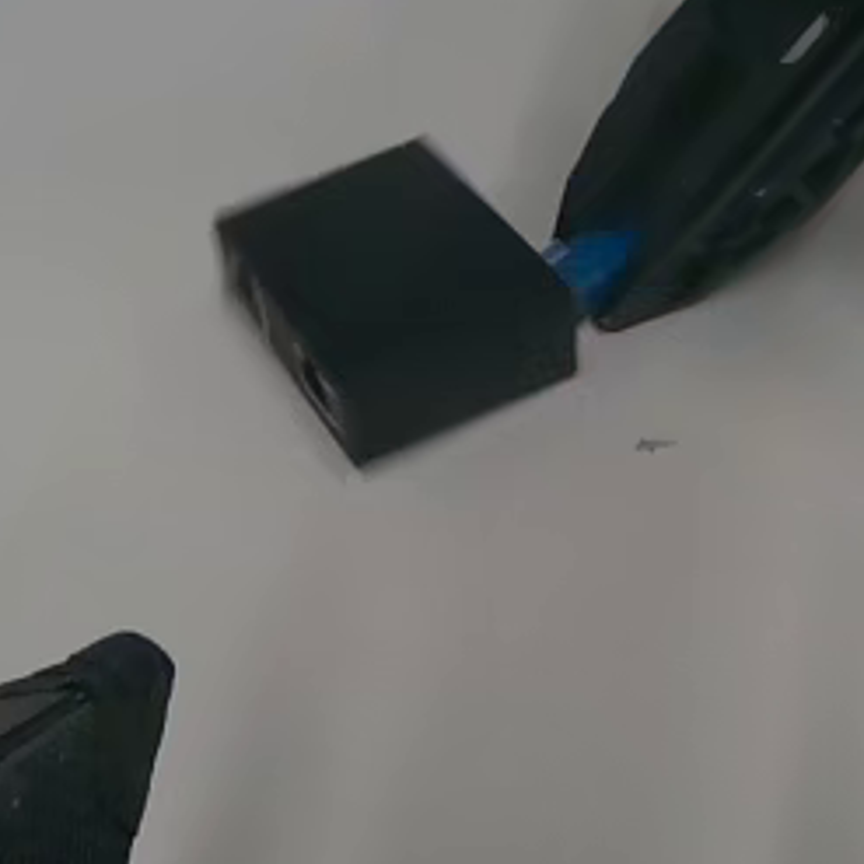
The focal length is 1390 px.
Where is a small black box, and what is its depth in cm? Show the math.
Location: (386, 285)
Edges: (275, 348), (526, 241)
Size in pixels = sqrt((526 - 275)**2 + (348 - 241)**2) = 273 px
Physical size ~ 4.6 cm
Distance from the camera = focal length * physical size / size in pixels = 1390 * 4.6 / 273 = 23.4 cm
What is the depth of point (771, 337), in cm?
24.2
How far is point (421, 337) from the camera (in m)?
0.223
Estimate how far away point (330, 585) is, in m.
0.214
